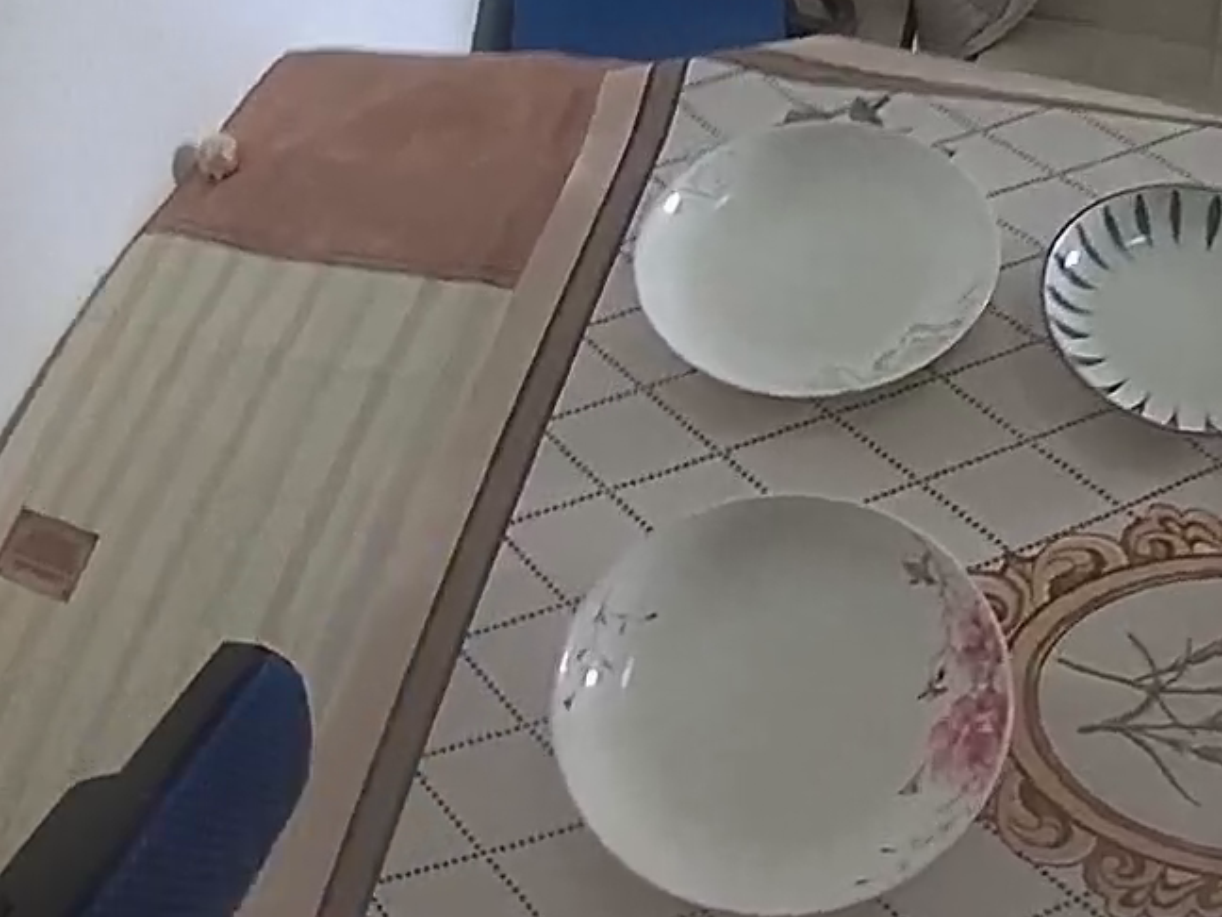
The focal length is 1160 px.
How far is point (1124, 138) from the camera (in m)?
0.733
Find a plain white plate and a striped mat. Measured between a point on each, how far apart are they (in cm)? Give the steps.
Plain white plate: pixel (813, 257), depth ≈ 69.1 cm
Striped mat: pixel (244, 427), depth ≈ 64.2 cm
Offset in the image plane ≈ 35.7 cm
Depth offset = 69.1 - 64.2 = 4.9 cm
Total distance = sqrt(offset in the image plane^2 + depth offset^2) = sqrt(35.7^2 + 4.9^2) = 36.0 cm
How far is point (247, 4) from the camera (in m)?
0.827
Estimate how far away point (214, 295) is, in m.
0.712
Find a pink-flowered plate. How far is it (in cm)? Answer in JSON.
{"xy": [781, 704], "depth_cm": 51.0}
